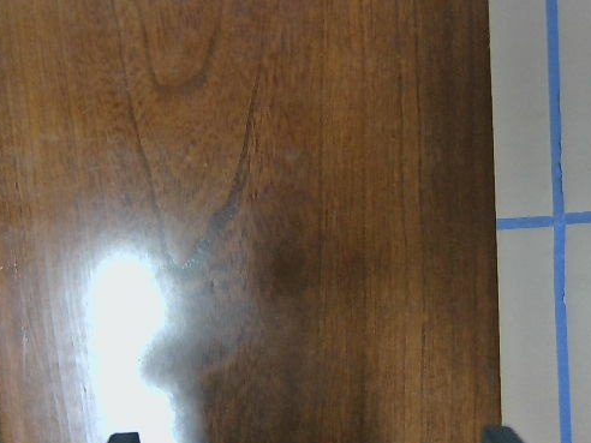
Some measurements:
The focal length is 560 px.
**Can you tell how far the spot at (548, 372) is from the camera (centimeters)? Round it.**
roughly 52 cm

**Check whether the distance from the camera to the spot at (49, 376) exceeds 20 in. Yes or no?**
no

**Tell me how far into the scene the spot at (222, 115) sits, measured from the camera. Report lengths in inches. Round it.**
roughly 11 in

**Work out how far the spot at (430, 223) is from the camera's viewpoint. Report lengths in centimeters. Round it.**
roughly 28 cm

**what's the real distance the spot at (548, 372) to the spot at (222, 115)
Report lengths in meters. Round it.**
roughly 0.41 m

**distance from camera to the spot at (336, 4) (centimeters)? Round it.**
roughly 27 cm

